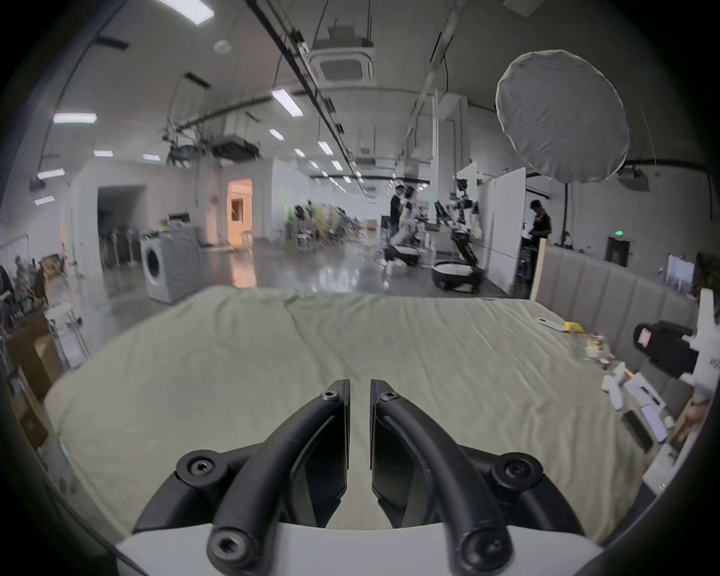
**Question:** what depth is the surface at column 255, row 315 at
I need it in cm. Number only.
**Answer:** 76.3

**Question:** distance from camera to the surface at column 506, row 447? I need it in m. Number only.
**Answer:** 0.266

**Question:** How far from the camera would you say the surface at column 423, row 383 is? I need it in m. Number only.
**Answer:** 0.471

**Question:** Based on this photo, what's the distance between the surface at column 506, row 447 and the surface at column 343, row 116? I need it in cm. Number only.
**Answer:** 818.2

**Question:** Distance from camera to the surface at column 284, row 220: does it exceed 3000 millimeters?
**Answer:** Yes

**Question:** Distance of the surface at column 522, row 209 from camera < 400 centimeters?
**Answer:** Yes

